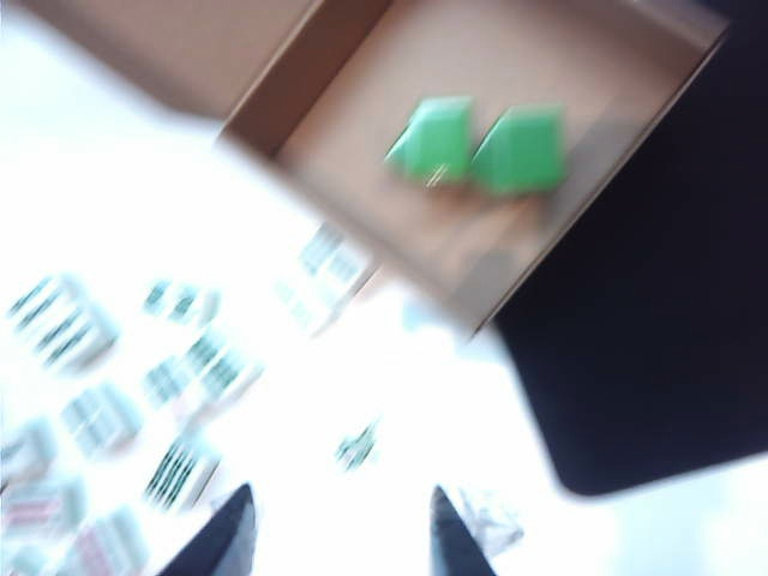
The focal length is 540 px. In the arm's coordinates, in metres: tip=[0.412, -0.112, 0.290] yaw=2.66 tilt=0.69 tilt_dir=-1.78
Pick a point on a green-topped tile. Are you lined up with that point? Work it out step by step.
Green-topped tile: at (519, 159)
Spot straight below the gripper: (465, 411)
Offset right in the image ≈ 0.033 m
Offset up in the image ≈ 0.138 m
Image right, in the arm's axes = (cos(yaw), sin(yaw)) = (cos(2.66), sin(2.66)) = (-0.886, 0.463)
Image up, in the arm's axes = (-sin(yaw), cos(yaw)) = (-0.463, -0.886)
Move = offset right × image right + offset up × image up = 0.033 × (-0.886, 0.463) + 0.138 × (-0.463, -0.886) = (-0.093, -0.107) m
Target = tip + move = (0.412, -0.112) + (-0.093, -0.107) = (0.319, -0.219) m
Length of the move = √((-0.093)² + (-0.107)²) = 0.142 m
Lined up (within 0.02 m)? 0.142 ≥ 0.02, so no
